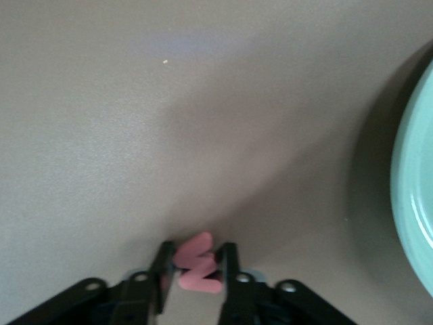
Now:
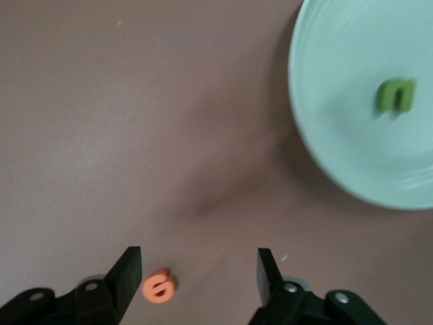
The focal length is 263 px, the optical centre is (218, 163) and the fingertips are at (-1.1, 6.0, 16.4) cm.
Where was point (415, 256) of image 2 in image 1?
out of view
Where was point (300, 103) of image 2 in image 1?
[412, 190]
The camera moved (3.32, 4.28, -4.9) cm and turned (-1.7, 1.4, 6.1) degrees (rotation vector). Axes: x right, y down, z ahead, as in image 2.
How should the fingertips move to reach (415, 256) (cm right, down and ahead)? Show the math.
Match in image 1: out of view, so can't triangulate
Depth by eye ~ 22.6 cm
Right of the camera ~ 17.2 cm
Down from the camera ~ 8.1 cm
From the fingertips = (right, down, depth) - fingertips = (17.2, 8.1, 22.6) - (-1.1, 6.0, 16.4) = (18.3, 2.1, 6.2) cm
Between the fingers? no
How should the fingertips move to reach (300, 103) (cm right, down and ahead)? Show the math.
Match in image 1: (412, 190)
Lens distortion: small
With the camera's turn undone = (412, 190) rotated by (1.7, -1.4, -6.1) degrees = (403, 162)
Disparity in x = 403 - 300 = 103 px
Pixels from centre = 403 - 218 = 185 px
Depth = (focal length * move right - pixels from centre * move ahead) / disparity = (263 * 3.32 - 185 * (-4.9)) / 103 = (873.16 - (-906.5)) / 103 = 1779.66 / 103 = 17.3 cm
Right of the camera = (x - centre x) * depth / focal length = (300 - 218) * 17.3 / 263 = 5.4 cm
Down from the camera = (y - centre y) * depth / focal length = (103 - 163) * 17.3 / 263 = -3.9 cm
From the fingertips = (right, down, depth) - fingertips = (5.4, -3.9, 17.3) - (-1.1, 6.0, 16.4) = (6.5, -9.9, 0.9) cm
Between the fingers? no
